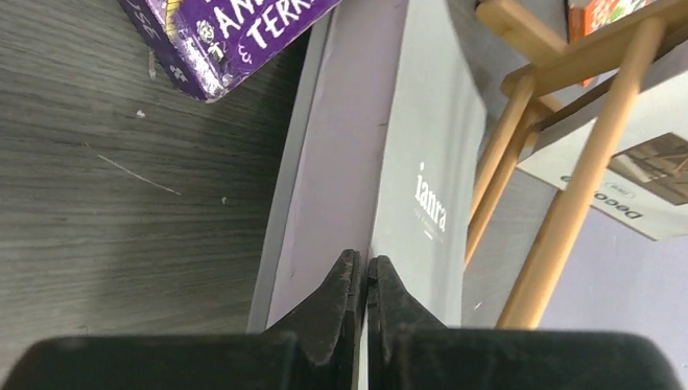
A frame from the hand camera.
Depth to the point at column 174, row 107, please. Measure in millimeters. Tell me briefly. The camera is 171 mm from the point at column 174, row 107.
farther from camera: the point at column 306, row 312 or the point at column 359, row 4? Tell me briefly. The point at column 359, row 4 is further.
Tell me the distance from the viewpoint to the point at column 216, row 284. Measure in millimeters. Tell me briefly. The point at column 216, row 284 sits about 219 mm away.
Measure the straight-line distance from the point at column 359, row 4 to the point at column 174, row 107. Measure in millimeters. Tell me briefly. That's roughly 86 mm.
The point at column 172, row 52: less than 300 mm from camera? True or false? True
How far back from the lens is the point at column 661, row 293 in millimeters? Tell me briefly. I'd say 776 mm.
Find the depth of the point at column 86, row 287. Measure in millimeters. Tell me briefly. Somewhere near 167 mm.
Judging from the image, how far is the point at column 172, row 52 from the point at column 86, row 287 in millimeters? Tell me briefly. Somewhere around 90 mm.
